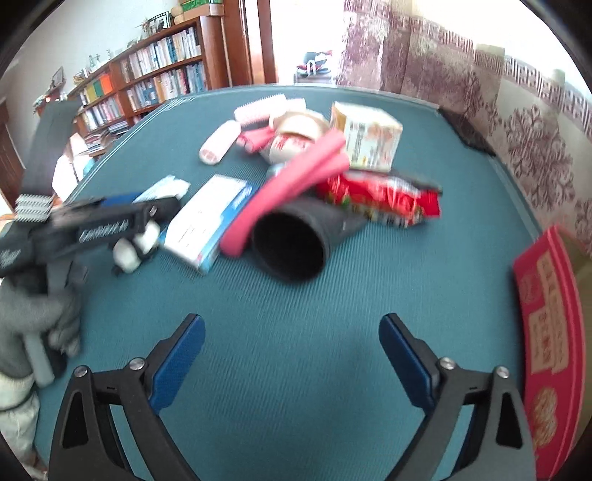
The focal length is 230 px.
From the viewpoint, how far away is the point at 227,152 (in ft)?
0.825

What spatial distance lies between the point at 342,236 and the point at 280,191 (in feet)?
0.169

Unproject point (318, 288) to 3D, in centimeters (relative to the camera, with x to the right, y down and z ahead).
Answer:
(1.7, 2.4, 14.9)

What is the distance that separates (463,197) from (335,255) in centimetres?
17.3

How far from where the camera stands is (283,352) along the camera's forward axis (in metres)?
0.127

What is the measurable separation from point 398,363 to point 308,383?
0.055 m

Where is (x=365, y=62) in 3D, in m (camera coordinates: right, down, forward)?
(0.169, -0.438, 0.372)

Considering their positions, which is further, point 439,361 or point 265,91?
point 265,91

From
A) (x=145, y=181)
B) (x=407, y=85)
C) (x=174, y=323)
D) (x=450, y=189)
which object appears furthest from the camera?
(x=407, y=85)

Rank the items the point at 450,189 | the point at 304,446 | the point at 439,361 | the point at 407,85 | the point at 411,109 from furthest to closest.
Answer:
the point at 407,85 → the point at 411,109 → the point at 450,189 → the point at 304,446 → the point at 439,361

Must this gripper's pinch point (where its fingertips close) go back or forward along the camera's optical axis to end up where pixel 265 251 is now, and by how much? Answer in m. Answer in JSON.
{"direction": "forward", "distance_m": 0.026}

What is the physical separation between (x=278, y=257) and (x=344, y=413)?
10.9cm

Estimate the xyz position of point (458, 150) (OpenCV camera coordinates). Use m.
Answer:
(0.254, -0.156, 0.256)

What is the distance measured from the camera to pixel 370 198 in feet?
0.560

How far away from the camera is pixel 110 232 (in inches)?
4.86

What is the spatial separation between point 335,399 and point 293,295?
0.234 feet

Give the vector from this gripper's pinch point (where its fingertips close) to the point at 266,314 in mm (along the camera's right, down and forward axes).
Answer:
(-18, 3, 11)

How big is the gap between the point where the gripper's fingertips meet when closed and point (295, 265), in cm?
3.7

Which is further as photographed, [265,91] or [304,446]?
[265,91]

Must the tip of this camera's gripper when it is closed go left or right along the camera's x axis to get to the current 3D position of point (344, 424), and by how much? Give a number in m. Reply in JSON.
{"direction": "right", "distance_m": 0.028}

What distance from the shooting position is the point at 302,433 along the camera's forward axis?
0.321 feet

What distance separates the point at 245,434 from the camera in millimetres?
98

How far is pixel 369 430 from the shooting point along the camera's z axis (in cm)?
9.5

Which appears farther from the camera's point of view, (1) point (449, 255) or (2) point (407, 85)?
(2) point (407, 85)

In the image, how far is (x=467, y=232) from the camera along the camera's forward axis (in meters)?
0.168

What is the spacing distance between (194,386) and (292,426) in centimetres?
6.4

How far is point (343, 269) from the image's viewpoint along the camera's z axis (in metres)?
0.157
